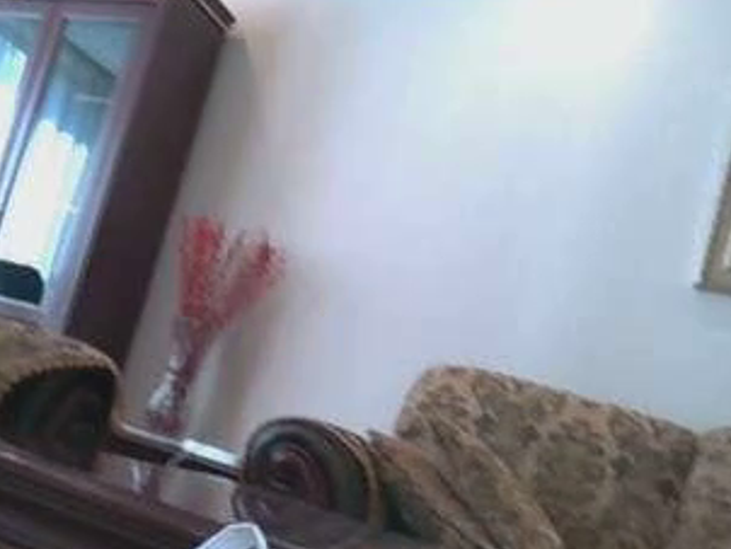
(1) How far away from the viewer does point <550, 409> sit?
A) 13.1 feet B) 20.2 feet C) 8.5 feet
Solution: C)
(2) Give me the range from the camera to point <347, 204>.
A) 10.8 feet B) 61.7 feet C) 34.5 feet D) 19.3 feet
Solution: A)
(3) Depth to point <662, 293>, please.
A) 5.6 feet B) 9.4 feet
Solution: B)
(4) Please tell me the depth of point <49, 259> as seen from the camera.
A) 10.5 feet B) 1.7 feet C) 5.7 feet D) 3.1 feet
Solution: A)
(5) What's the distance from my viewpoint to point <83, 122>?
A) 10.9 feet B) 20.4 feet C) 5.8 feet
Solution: A)
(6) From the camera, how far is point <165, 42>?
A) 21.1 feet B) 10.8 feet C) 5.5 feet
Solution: B)
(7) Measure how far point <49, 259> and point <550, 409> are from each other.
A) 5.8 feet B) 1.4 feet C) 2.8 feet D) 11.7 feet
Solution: A)
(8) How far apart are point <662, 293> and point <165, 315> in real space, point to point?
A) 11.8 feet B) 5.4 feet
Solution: B)
